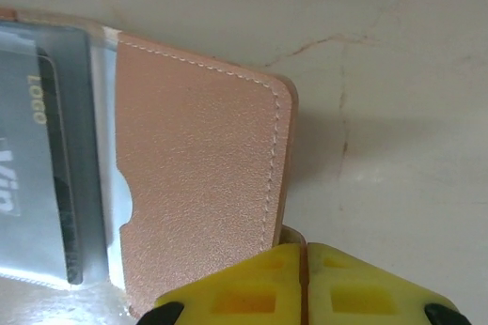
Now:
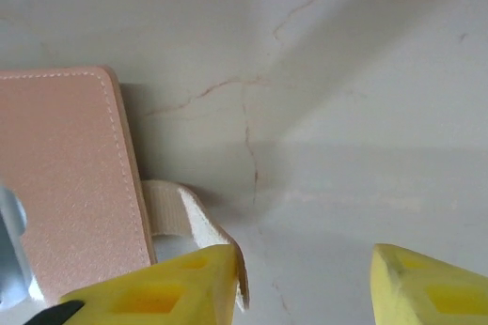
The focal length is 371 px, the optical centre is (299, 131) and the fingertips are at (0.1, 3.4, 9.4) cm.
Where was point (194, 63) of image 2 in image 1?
[291, 16]
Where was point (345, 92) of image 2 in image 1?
[462, 57]
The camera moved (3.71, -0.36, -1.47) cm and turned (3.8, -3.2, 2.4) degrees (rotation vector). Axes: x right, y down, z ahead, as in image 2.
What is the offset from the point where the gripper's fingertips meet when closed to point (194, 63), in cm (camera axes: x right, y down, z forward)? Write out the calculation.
Same point in image 1: (291, 16)
Lens distortion: small
Corrected for the turn = (291, 16) rotated by (-3.8, 3.2, -2.4) degrees = (307, 42)
Parallax in x = 307 − 194 = 113 px
Pixels from centre = 307 − 299 = 8 px
Depth = (focal length × move right − pixels from centre × move ahead) ÷ parallax = (371 × 3.71 − 8 × (-1.47)) ÷ 113 = (1376.41 − (-11.76)) ÷ 113 = 1388.17 ÷ 113 = 12.3 cm
Right of the camera = (x − centre x) × depth ÷ focal length = (194 − 299) × 12.3 ÷ 371 = -3.5 cm
Down from the camera = (y − centre y) × depth ÷ focal length = (63 − 131) × 12.3 ÷ 371 = -2.3 cm
Offset = (right, down, depth) − fingertips = (-3.5, -2.3, 12.3) − (0.1, 3.4, 9.4) = (-3.6, -5.7, 2.9) cm
Between the fingers? no
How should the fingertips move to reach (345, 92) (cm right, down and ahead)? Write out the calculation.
Same point in image 1: (462, 57)
Lens distortion: small
Corrected for the turn = (462, 57) rotated by (-3.8, 3.2, -2.4) degrees = (482, 73)
Parallax in x = 482 − 345 = 137 px
Pixels from centre = 482 − 299 = 183 px
Depth = (focal length × move right − pixels from centre × move ahead) ÷ parallax = (371 × 3.71 − 183 × (-1.47)) ÷ 137 = (1376.41 − (-269.01)) ÷ 137 = 1645.42 ÷ 137 = 12.0 cm
Right of the camera = (x − centre x) × depth ÷ focal length = (345 − 299) × 12.0 ÷ 371 = 1.5 cm
Down from the camera = (y − centre y) × depth ÷ focal length = (92 − 131) × 12.0 ÷ 371 = -1.3 cm
Offset = (right, down, depth) − fingertips = (1.5, -1.3, 12.0) − (0.1, 3.4, 9.4) = (1.4, -4.7, 2.6) cm
Between the fingers? no
